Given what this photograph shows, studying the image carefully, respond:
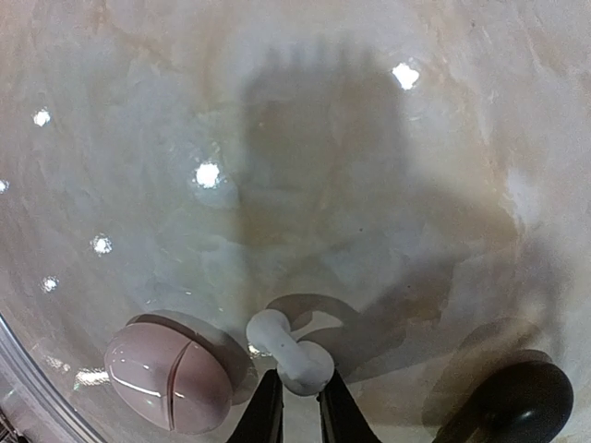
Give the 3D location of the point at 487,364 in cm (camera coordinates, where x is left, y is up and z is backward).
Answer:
(-6.1, -4.6, -8.1)

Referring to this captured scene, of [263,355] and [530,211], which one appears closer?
[530,211]

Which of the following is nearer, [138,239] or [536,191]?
[536,191]

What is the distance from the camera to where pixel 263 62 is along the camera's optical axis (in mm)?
66

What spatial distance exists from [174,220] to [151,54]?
0.154 ft

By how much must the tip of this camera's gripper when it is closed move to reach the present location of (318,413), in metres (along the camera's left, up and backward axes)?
(-0.007, -0.020, -0.010)

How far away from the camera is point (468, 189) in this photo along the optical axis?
0.07 m

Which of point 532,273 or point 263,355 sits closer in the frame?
point 532,273

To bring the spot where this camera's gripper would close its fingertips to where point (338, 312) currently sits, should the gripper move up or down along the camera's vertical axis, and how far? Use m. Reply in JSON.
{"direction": "up", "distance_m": 0.027}

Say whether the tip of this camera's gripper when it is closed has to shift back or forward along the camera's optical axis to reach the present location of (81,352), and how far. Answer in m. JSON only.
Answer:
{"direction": "forward", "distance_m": 0.034}

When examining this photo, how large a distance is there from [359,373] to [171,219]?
7.5cm

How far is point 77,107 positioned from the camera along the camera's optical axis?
8.0 cm

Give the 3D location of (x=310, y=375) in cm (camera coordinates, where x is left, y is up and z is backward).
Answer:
(-0.4, -4.2, -7.8)

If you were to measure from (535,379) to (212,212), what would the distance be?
4.21 inches

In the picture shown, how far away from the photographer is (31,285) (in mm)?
120

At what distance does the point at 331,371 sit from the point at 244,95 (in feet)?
0.26

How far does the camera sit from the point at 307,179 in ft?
0.24

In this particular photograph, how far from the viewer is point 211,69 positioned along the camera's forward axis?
6.9 centimetres

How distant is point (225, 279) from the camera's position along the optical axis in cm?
8.9

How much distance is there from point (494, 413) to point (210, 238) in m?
0.10

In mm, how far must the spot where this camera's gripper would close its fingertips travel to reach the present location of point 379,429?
43

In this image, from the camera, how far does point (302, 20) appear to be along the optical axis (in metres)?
0.06

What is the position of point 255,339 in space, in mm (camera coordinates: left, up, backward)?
(12, -34, -86)

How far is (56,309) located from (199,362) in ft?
0.30

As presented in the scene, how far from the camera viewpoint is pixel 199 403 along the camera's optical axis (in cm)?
8.7
